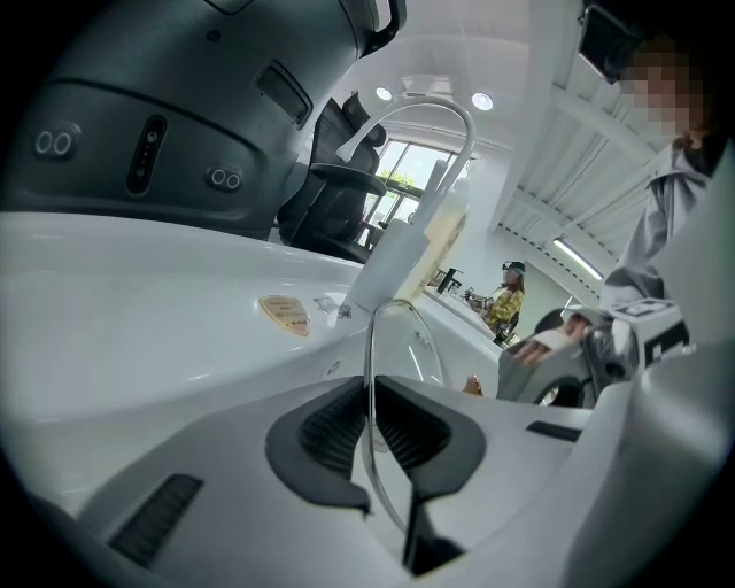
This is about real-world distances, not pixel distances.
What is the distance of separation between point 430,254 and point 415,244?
3.92 inches

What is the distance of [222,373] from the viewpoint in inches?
2.47

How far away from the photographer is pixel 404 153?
198.31 inches

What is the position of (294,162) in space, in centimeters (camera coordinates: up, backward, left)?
(27.2, -29.6, 15.6)

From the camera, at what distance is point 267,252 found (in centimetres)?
14.1

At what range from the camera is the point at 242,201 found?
0.23 meters

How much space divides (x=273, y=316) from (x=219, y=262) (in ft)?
0.20

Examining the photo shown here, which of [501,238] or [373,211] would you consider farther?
[373,211]

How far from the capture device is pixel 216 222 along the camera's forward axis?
0.20m

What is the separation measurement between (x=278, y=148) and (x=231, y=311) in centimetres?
30.0

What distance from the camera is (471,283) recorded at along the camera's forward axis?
4149 millimetres

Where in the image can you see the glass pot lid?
(401, 346)

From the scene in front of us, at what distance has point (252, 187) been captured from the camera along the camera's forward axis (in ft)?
0.75

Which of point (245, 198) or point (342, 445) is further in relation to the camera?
point (245, 198)

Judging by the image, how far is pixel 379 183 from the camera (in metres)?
0.38

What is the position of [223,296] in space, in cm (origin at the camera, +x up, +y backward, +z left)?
(-0.3, -9.5, 9.8)

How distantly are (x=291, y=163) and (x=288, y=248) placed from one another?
25.5 centimetres

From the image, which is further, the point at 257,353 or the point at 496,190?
the point at 496,190
